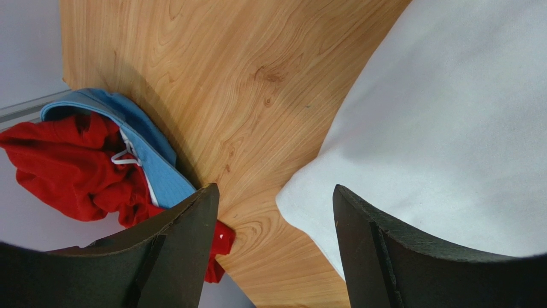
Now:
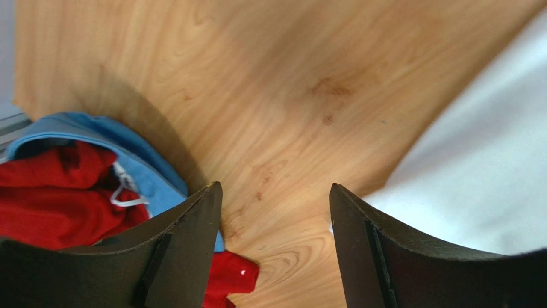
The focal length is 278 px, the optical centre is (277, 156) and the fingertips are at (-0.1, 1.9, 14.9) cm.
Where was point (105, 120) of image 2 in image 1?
[117, 96]
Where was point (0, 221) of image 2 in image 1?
[34, 165]
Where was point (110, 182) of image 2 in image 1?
[115, 145]
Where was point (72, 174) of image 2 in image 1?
[84, 136]
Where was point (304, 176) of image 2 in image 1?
[257, 152]
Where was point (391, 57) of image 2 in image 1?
[305, 49]
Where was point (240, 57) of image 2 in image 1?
[202, 47]
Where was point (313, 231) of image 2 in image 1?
[270, 203]
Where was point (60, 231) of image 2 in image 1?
[74, 179]
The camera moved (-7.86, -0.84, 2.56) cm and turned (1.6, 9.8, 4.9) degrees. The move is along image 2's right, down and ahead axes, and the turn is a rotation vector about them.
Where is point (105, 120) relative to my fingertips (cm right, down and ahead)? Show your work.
Same point in image 1: (117, 96)
Lens distortion: small
With the camera's turn undone = (117, 96) rotated by (-1.6, -9.8, -4.9) degrees = (42, 115)
Shift in x = 42 − 105 = -63 px
Pixels from centre = 42 − 277 = -235 px
Depth = (focal length × move right − pixels from centre × move ahead) ÷ shift = (278 × (-7.86) − (-235) × 2.56) ÷ (-63) = (-2185.08 − (-601.6)) ÷ (-63) = -1583.48 ÷ (-63) = 25.1 cm
Right of the camera = (x − centre x) × depth ÷ focal length = (105 − 277) × 25.1 ÷ 278 = -15.5 cm
Down from the camera = (y − centre y) × depth ÷ focal length = (120 − 156) × 25.1 ÷ 278 = -3.3 cm
Offset = (right, down, depth) − fingertips = (-15.5, -3.3, 25.1) − (-0.1, 1.9, 14.9) = (-15.4, -5.2, 10.2) cm
If I closed now, would that point be between the fingertips? no
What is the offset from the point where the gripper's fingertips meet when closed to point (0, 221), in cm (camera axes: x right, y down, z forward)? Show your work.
Same point in image 1: (34, 165)
Lens distortion: small
With the camera's turn undone = (34, 165) rotated by (-1.6, -9.8, -4.9) degrees = (-64, 202)
Shift in x = -64 − 0 = -64 px
Pixels from centre = -64 − 277 = -341 px
Depth = (focal length × move right − pixels from centre × move ahead) ÷ shift = (278 × (-7.86) − (-341) × 2.56) ÷ (-64) = (-2185.08 − (-872.96)) ÷ (-64) = -1312.12 ÷ (-64) = 20.5 cm
Right of the camera ≈ -20.6 cm
Down from the camera ≈ 4.8 cm
Offset = (right, down, depth) − fingertips = (-20.6, 4.8, 20.5) − (-0.1, 1.9, 14.9) = (-20.5, 2.9, 5.6) cm
If I closed now, would that point be between the fingertips? no
